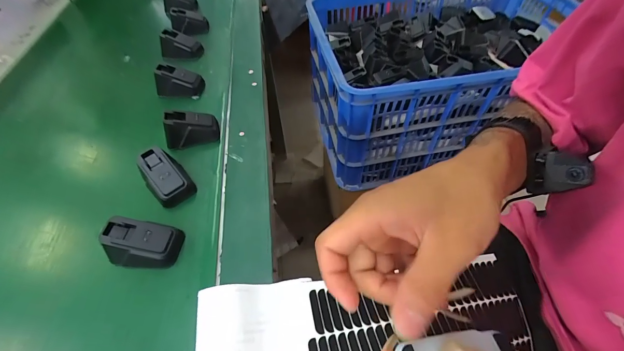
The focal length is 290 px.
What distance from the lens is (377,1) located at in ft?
2.471

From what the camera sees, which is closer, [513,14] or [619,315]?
[619,315]

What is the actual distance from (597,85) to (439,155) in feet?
1.526

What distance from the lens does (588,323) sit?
10.71 inches

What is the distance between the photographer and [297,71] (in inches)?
54.03

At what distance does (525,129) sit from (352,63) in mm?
439

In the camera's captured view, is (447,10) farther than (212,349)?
Yes

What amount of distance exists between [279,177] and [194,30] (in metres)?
0.733

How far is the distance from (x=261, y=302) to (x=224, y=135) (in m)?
0.238

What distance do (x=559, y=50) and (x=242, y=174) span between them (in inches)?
13.65

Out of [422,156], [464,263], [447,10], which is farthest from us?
[447,10]

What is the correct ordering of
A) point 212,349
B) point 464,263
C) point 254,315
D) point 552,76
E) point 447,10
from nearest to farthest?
point 464,263, point 212,349, point 254,315, point 552,76, point 447,10

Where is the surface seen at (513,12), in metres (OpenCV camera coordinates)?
(0.539, -0.436, 0.784)

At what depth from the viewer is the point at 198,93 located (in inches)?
18.31

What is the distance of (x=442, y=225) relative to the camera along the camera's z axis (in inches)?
6.67

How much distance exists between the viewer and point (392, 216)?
17.3 cm

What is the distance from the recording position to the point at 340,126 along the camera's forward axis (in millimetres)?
602

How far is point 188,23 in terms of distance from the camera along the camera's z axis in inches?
22.63

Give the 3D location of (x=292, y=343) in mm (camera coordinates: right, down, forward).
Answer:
(-16, 139, 243)

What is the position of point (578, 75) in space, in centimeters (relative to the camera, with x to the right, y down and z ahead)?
(23.3, -8.7, 25.6)

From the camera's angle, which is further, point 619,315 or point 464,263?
point 619,315

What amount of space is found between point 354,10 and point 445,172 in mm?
738

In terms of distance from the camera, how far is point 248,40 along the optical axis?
1.741 ft
